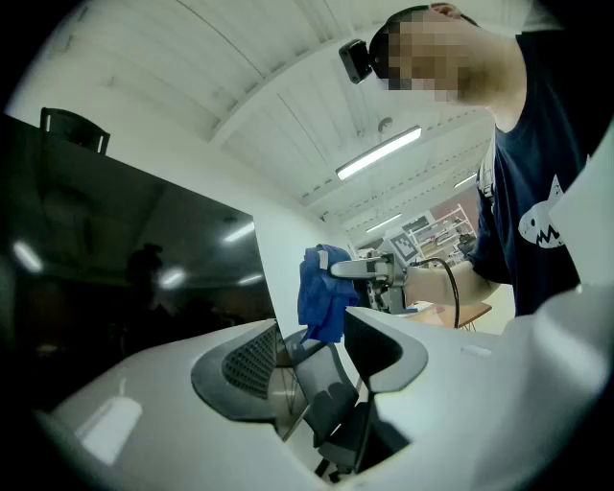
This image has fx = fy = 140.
**Estimate the distance between the camera and the surface at (264, 329).
a) 0.2 feet
b) 0.3 feet
c) 0.1 feet
d) 0.6 feet**
b

**From where the camera is, is the surface at (359, 197) the more distant one compared to the surface at (236, 136)?
a) No
b) Yes**
b

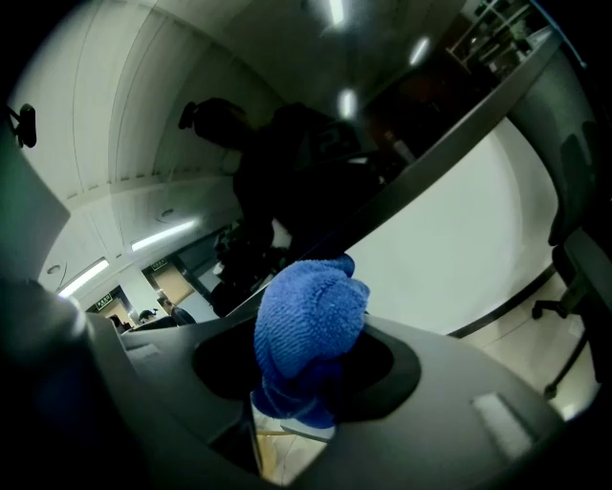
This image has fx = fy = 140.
**Estimate the distance between the camera and the surface at (197, 309).
a) 14.6 feet
b) 7.6 feet**
b

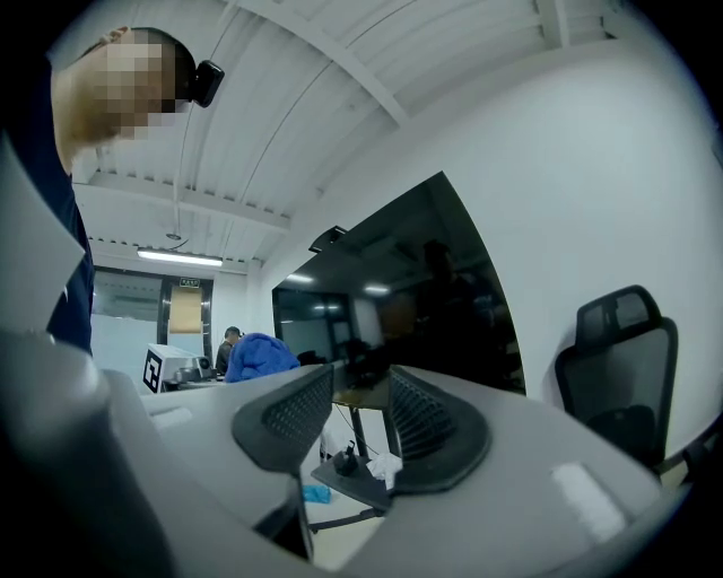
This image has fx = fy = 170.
**Estimate the distance between the camera and the surface at (238, 351).
a) 1.2 feet
b) 2.6 feet
c) 0.3 feet
d) 0.6 feet**
d

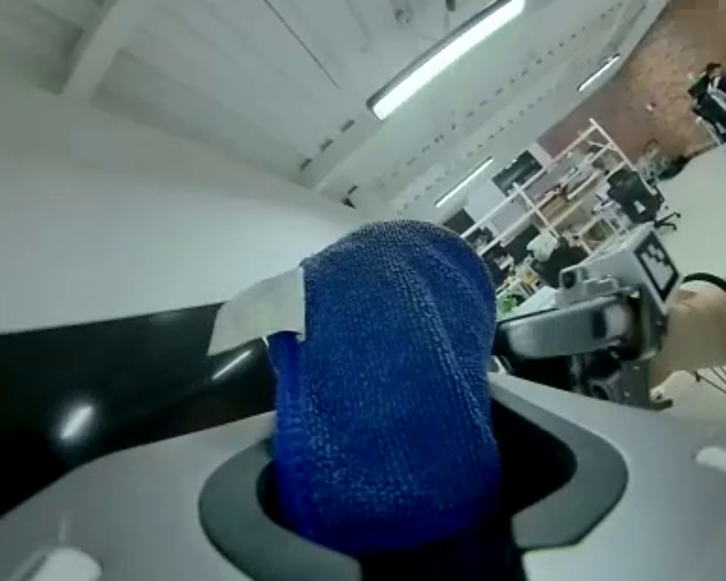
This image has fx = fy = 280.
**Estimate the distance between the camera and the surface at (147, 288).
a) 2.3 feet
b) 0.6 feet
c) 1.1 feet**
a

